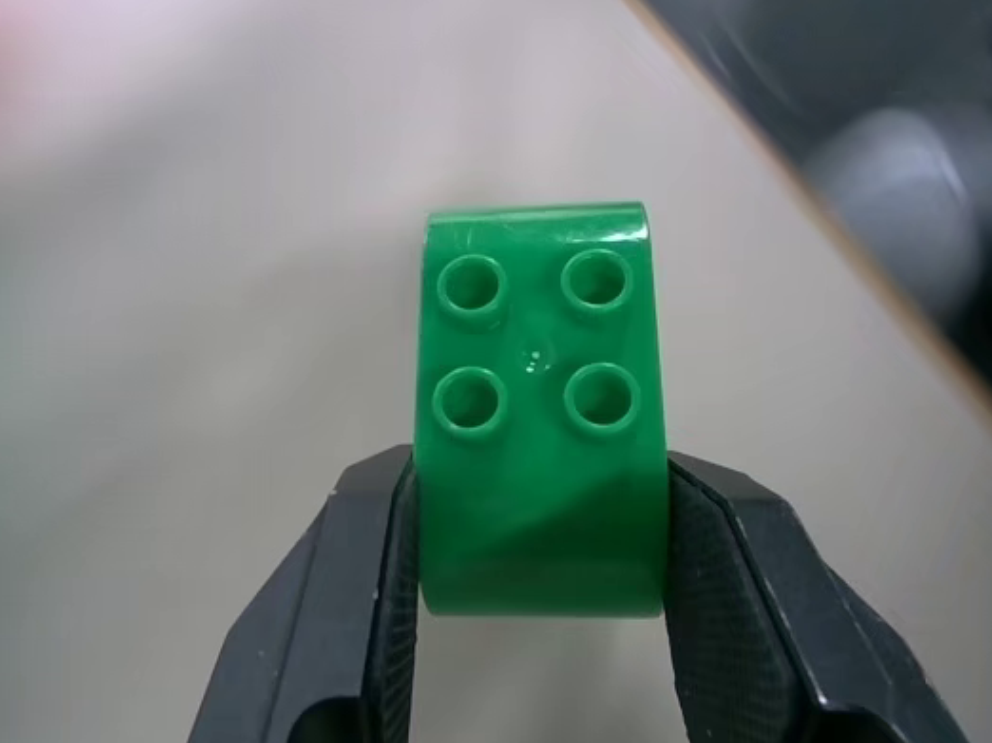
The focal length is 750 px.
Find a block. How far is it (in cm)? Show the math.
Location: (540, 409)
Endpoints: (541, 208), (541, 614)
Span in the image = 614 − 208 = 406 px
True span ≈ 5.1 cm
Distance = focal length × true span ÷ span in the image = 750 × 5.1 ÷ 406 = 9.4 cm
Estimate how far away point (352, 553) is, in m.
0.068
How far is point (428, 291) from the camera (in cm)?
9.3
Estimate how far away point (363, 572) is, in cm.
6.6
